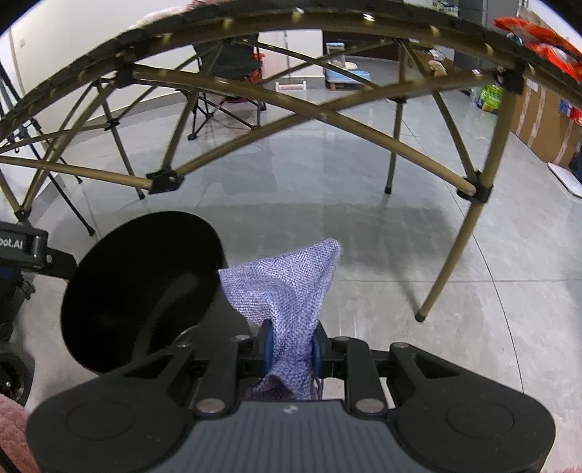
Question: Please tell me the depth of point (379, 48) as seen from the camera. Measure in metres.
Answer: It's 2.816 metres away.

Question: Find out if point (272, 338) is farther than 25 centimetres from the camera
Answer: no

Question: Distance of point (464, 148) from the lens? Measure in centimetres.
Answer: Point (464, 148) sits about 29.3 centimetres away.

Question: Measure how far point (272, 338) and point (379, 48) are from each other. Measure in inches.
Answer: I'd say 169.7 inches.

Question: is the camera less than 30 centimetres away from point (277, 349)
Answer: yes

